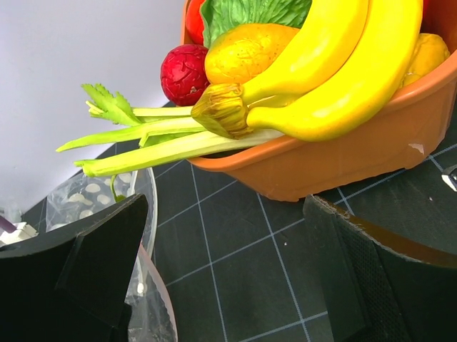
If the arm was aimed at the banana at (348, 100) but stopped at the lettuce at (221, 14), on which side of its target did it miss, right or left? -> left
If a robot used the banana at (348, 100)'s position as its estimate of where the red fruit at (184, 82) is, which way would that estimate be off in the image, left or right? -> right
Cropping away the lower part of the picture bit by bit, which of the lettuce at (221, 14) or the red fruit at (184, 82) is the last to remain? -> the lettuce
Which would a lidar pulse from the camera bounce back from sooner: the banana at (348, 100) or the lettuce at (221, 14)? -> the banana
